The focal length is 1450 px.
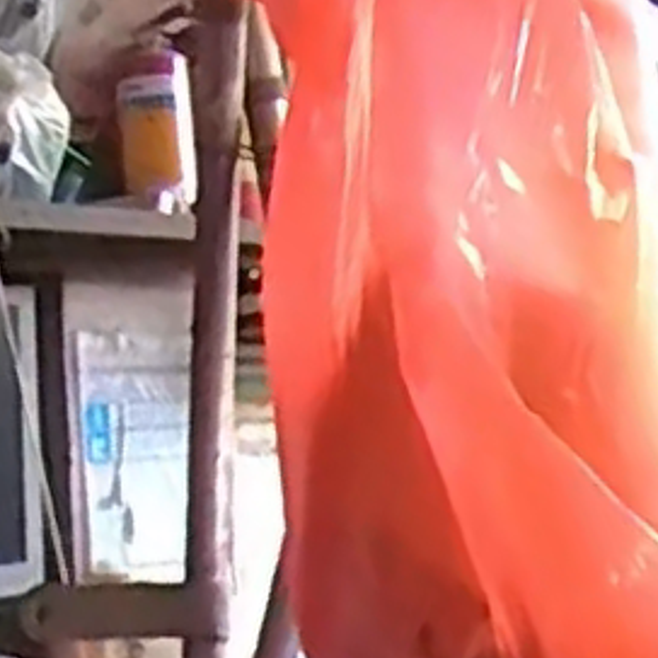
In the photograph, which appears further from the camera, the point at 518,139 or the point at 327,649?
the point at 327,649

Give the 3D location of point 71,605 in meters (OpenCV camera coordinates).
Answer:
(-0.139, 0.149, 0.804)

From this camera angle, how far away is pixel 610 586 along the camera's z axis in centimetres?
26.4

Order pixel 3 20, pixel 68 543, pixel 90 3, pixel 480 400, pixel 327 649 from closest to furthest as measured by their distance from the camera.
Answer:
1. pixel 480 400
2. pixel 327 649
3. pixel 3 20
4. pixel 68 543
5. pixel 90 3

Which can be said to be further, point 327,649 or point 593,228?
point 327,649

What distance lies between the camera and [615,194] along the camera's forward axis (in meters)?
0.314

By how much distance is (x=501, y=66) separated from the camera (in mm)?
311

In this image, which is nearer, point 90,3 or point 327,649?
point 327,649

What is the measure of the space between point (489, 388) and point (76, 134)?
202.5 cm

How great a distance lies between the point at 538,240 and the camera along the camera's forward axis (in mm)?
309

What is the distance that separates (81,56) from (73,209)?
31.0cm

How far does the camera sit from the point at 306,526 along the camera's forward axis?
386 mm

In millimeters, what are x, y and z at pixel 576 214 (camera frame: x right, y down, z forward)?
(54, -25, 311)

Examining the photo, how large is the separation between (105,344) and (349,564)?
1909 mm

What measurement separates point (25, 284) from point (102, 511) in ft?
1.204

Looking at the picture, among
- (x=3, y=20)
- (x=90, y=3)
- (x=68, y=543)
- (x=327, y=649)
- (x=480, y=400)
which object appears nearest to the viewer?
(x=480, y=400)

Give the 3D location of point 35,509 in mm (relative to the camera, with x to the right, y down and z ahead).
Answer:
(-407, 248, 2050)

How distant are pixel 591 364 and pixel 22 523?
176.0 centimetres

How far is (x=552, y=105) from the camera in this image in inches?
12.26

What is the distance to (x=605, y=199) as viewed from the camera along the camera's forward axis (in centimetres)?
31.3

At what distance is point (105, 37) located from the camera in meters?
2.461

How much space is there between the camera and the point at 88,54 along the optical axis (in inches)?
96.89

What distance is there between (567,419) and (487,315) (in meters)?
0.028
